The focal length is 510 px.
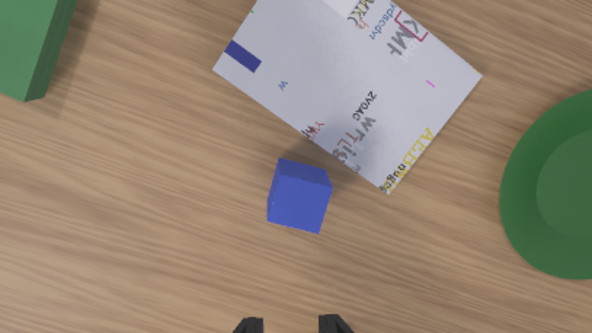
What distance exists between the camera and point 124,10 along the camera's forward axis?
0.387 meters

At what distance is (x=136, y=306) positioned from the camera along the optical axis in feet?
1.451

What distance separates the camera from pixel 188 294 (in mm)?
442

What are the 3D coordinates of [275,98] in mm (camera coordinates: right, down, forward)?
(-16, -52, 396)

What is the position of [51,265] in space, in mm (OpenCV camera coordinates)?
(-209, 85, 430)

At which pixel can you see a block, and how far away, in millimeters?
(298, 195), 368 millimeters

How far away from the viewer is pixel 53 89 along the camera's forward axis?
0.397m

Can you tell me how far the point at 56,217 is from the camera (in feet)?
1.378

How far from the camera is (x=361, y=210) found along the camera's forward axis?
17.03 inches

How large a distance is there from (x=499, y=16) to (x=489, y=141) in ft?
0.322

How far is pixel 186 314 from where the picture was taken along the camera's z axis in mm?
447

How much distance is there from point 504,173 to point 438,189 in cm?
5.3

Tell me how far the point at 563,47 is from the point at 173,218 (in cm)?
34.5

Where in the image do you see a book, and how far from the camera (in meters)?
(345, 66), 0.394 meters

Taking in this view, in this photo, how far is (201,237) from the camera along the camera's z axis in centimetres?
43.1
